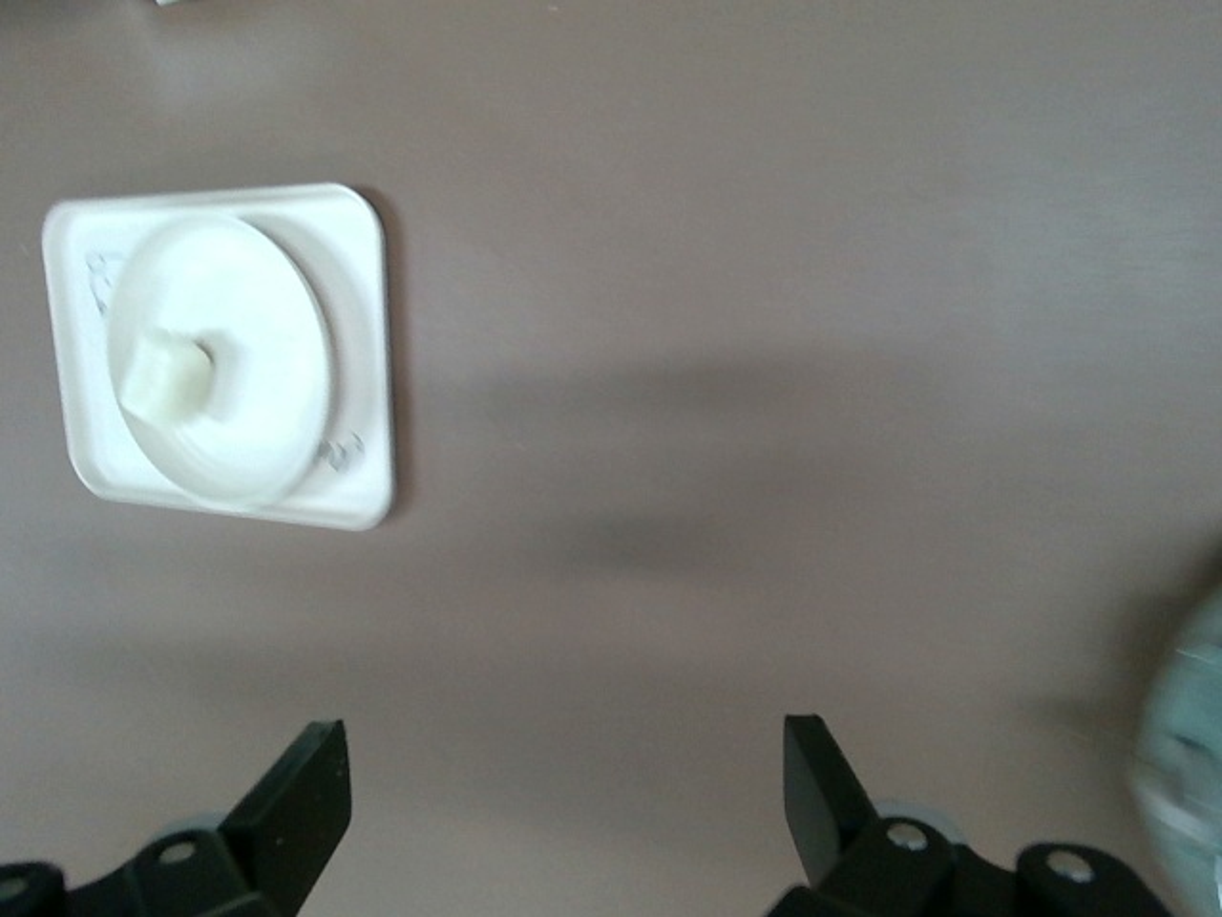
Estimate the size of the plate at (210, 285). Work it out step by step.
Actual size: about 20.5 cm
Opposite edges: (219, 216), (219, 505)
Size in the image = 505 - 216 = 289 px
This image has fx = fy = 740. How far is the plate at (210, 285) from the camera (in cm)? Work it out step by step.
Depth = focal length * actual size / size in the image = 740 * 20.5 / 289 = 52.5 cm
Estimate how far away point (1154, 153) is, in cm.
31.9
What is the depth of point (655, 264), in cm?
40.5
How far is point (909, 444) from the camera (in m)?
0.375
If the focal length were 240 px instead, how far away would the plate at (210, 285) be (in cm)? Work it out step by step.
Depth = focal length * actual size / size in the image = 240 * 20.5 / 289 = 17.0 cm
